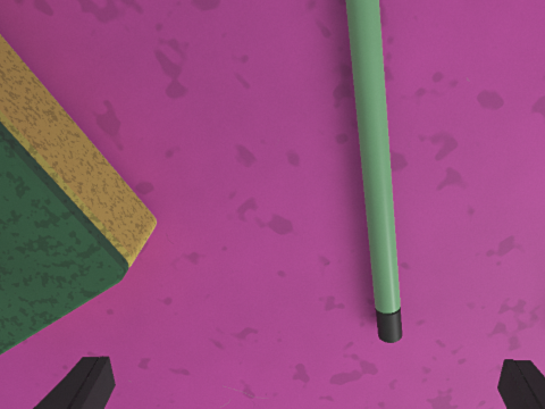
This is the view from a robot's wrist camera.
Pixel <346, 75> and the pen at <376, 161> are 2.7 cm apart.
The vector from pixel <33, 23> to pixel <525, 152> has a length of 15.0 cm.
The estimated distance from pixel <424, 156> to pixel <311, 68> is 4.4 cm.
Along the camera's viewing axis, pixel <346, 75> is 13.6 cm out.
From where the picture was taken, the pen at <376, 161> is about 13.7 cm away.
Relative to the camera, pixel <33, 23> sits at a depth of 13.5 cm.
